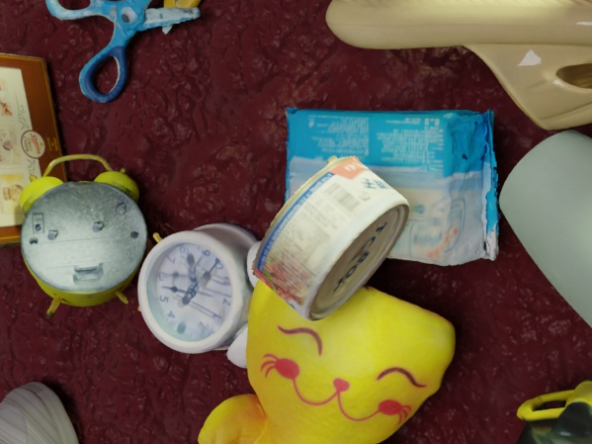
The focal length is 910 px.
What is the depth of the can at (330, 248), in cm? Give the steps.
Opposite edges: (381, 177), (279, 296)
True size ≈ 8.5 cm
Apparent size = sqrt((381 - 279)^2 + (296 - 177)^2) = 157 px
Depth = focal length * true size / apparent size = 910 * 8.5 / 157 = 49.3 cm
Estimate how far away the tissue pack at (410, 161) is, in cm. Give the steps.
Opposite edges: (285, 186), (497, 186)
True size ≈ 13.1 cm
Apparent size = 497 - 285 = 212 px
Depth = focal length * true size / apparent size = 910 * 13.1 / 212 = 56.2 cm
